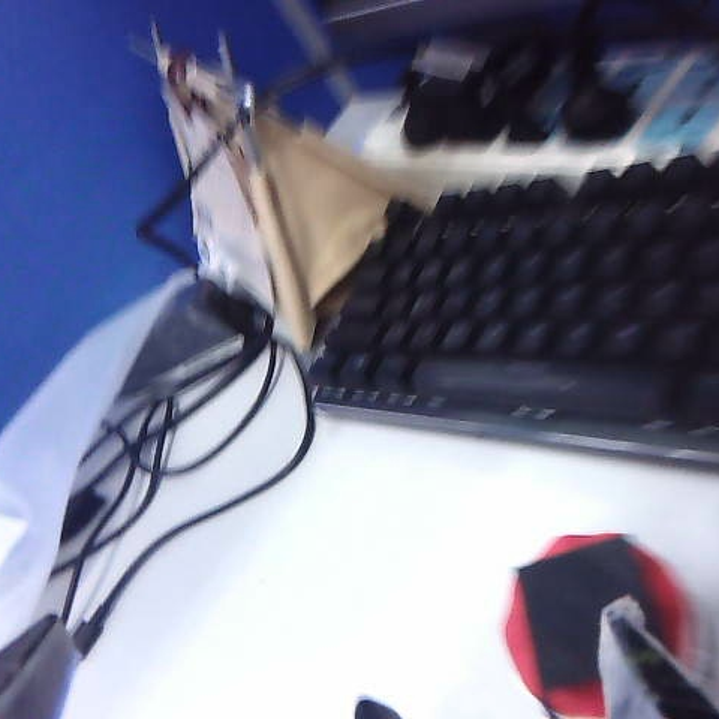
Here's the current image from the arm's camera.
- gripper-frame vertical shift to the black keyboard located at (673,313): 3.9 centimeters down.
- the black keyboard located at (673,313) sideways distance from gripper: 11.0 centimeters right.
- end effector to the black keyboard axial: 16.9 centimeters.
